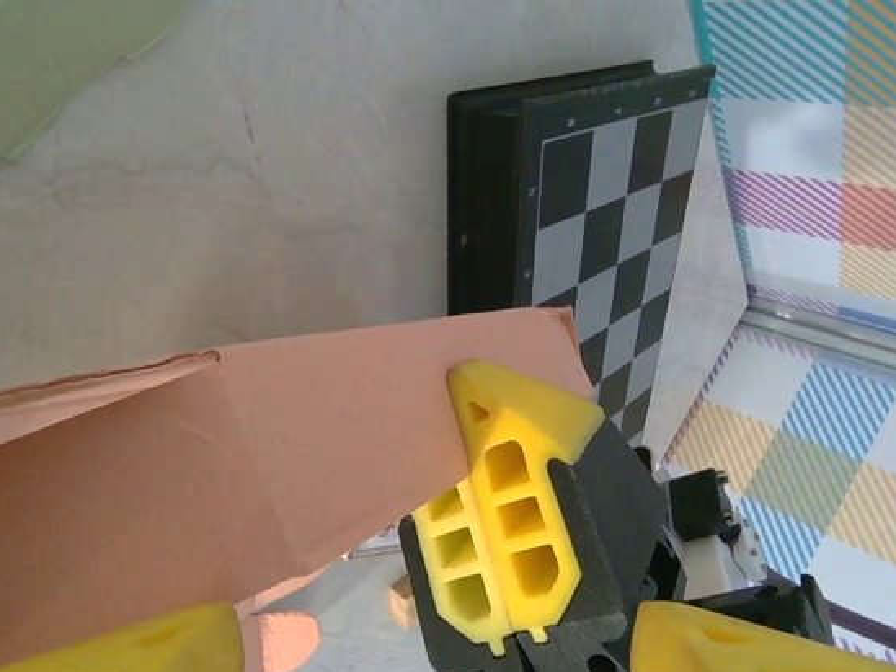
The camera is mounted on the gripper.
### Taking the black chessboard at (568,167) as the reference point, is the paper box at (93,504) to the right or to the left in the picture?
left

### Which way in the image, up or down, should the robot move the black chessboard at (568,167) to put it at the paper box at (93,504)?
down

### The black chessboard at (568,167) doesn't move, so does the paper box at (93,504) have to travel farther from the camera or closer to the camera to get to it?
farther

